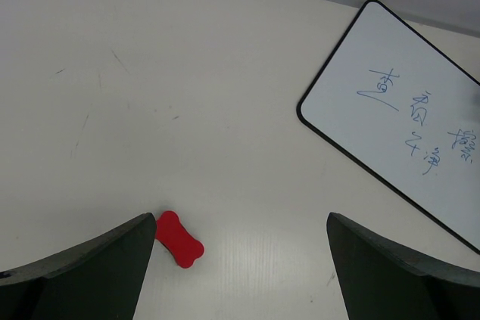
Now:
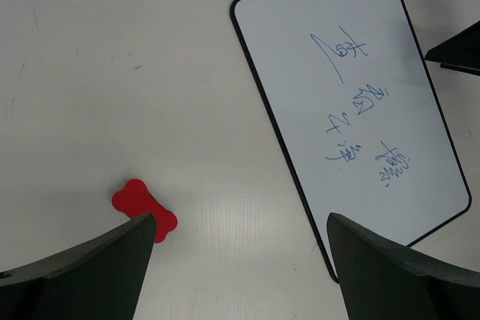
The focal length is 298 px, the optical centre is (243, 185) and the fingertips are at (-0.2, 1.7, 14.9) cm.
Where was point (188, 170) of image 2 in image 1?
[216, 205]
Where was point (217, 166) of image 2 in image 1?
[241, 202]
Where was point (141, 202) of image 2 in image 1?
[173, 232]
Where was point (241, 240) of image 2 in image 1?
[261, 270]
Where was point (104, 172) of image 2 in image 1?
[143, 204]
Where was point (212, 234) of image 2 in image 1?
[234, 263]
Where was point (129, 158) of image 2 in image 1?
[165, 192]
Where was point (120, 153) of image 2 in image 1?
[157, 188]
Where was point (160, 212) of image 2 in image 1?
[189, 241]
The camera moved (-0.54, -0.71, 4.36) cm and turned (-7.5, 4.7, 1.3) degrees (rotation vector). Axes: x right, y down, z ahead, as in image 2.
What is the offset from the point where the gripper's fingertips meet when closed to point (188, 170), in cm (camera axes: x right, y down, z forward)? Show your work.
Match in image 1: (216, 205)
Lens distortion: small
Corrected for the turn = (216, 205) rotated by (7.5, -4.7, -1.3) degrees = (191, 167)
Parallax in x = 191 - 188 = 3 px, too small to triangulate
Depth ≈ 35.6 cm
Right of the camera = (x - centre x) * depth / focal length = (188 - 243) * 35.6 / 298 = -6.6 cm
Down from the camera = (y - centre y) * depth / focal length = (170 - 185) * 35.6 / 298 = -1.8 cm
Offset = (right, down, depth) - fingertips = (-6.6, -1.8, 35.6) - (-0.2, 1.7, 14.9) = (-6.4, -3.5, 20.7) cm
Would the fingertips close on that exact spot? no
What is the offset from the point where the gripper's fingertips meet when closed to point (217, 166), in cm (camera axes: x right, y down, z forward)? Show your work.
Match in image 1: (241, 202)
Lens distortion: small
Corrected for the turn = (241, 202) rotated by (7.5, -4.7, -1.3) degrees = (216, 163)
Parallax in y = 163 - 166 = -3 px, too small to triangulate
Depth ≈ 36.7 cm
Right of the camera = (x - centre x) * depth / focal length = (217 - 243) * 36.7 / 298 = -3.2 cm
Down from the camera = (y - centre y) * depth / focal length = (166 - 185) * 36.7 / 298 = -2.3 cm
Offset = (right, down, depth) - fingertips = (-3.2, -2.3, 36.7) - (-0.2, 1.7, 14.9) = (-3.0, -4.0, 21.8) cm
Would the fingertips close on that exact spot? no
